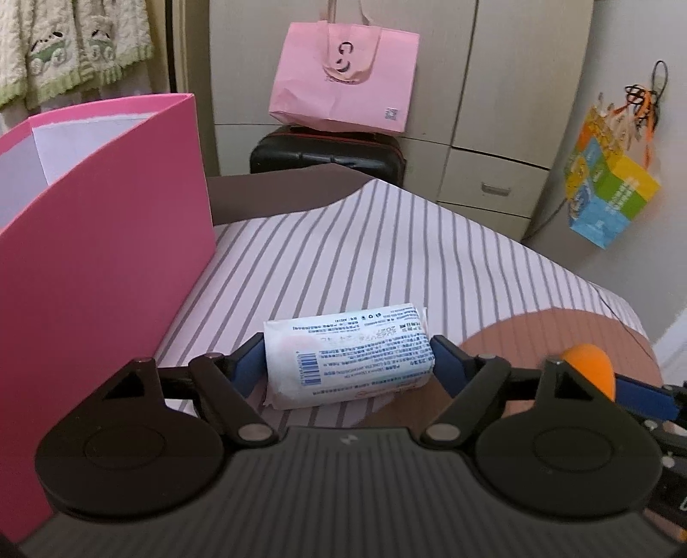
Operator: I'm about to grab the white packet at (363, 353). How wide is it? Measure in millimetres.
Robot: About 40mm
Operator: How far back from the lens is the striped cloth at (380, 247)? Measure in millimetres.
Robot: About 230mm
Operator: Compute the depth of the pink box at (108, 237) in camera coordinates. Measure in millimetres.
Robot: About 101mm
